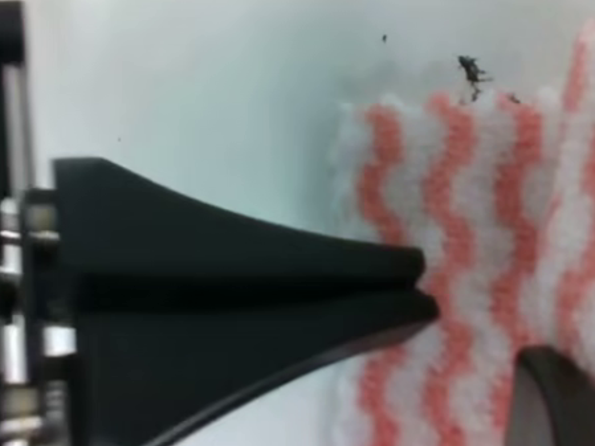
Q1. How far away does the surface at (265, 174) sit from the point where this was shot?
A1. Approx. 187 millimeters

Q2. the camera and the surface at (476, 381) more than 88 millimeters apart? (yes/no)
A2. Yes

Q3. Given the surface at (374, 230) and the surface at (270, 86), return the one farther from the camera.
A3. The surface at (270, 86)

Q4. Give me the depth of the surface at (161, 249).
A4. Approx. 116 millimeters

Q5. Camera-wise, the surface at (150, 32) or the surface at (467, 324), which is closer?
A5. The surface at (467, 324)

